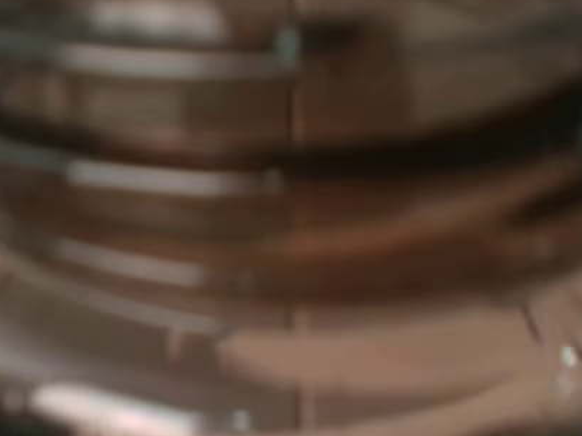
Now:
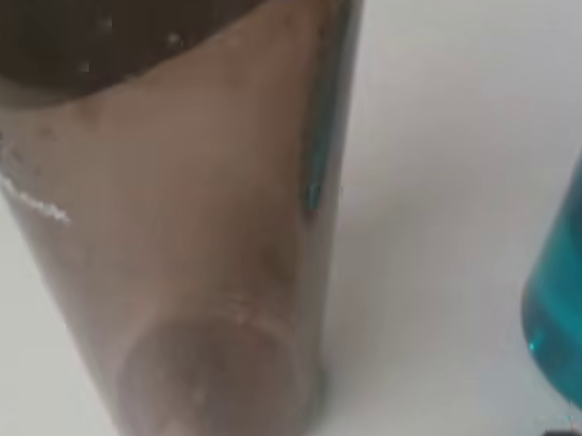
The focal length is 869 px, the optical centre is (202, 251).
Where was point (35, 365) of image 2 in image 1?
out of view
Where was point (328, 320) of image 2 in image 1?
out of view
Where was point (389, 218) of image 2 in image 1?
out of view
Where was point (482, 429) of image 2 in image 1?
out of view
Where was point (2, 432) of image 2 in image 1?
out of view
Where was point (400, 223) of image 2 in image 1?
out of view
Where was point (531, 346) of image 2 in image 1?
out of view
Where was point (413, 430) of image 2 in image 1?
out of view
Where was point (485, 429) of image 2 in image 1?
out of view
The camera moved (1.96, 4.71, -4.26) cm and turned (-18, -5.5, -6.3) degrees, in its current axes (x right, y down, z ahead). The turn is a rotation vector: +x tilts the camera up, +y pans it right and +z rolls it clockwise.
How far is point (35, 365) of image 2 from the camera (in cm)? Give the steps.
In image 1: out of view, so can't triangulate
Depth by eye ~ 26.9 cm
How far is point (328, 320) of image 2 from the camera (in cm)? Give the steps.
In image 1: out of view, so can't triangulate
Depth by eye ~ 27.1 cm
